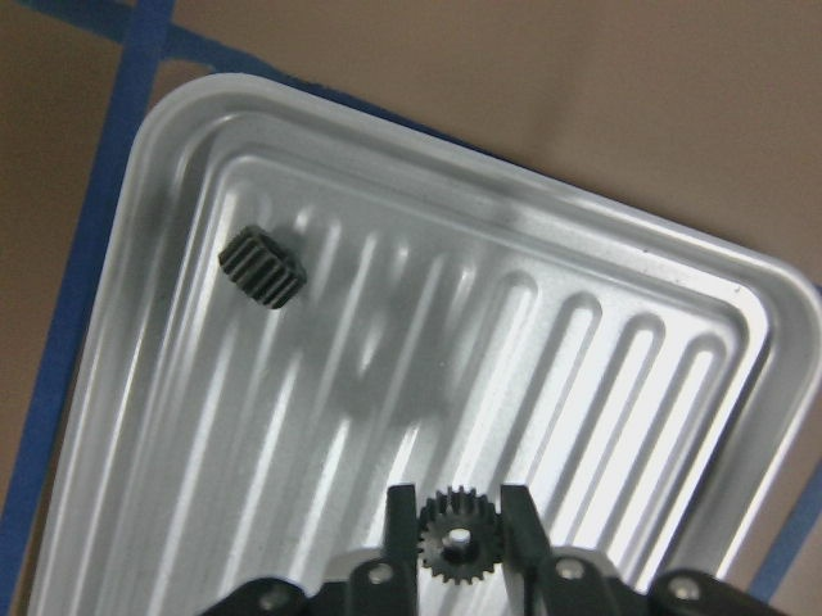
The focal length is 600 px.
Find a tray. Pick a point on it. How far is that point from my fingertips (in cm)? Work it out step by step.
Where the fingertips would meet: pixel (457, 522), depth ≈ 16.0 cm
Tray: pixel (497, 324), depth ≈ 17.7 cm
Forward = object depth − fingertip depth = 17.7 − 16.0 = 1.7 cm
Right of the fingertips ≈ 1.3 cm
Down from the fingertips ≈ -5.3 cm
Total distance = √(forward² + right² + down²) = √(1.7² + 1.3² + (-5.3)²) = 5.7 cm
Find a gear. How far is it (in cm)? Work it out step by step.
Location: (460, 538)
Edges: (460, 487), (460, 581)
Apparent span = 581 − 487 = 94 px
True span ≈ 2.3 cm
Depth = focal length × true span / apparent span = 600 × 2.3 / 94 = 14.7 cm
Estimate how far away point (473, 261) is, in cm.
17.3
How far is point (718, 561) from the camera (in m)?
0.190
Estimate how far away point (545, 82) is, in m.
0.165
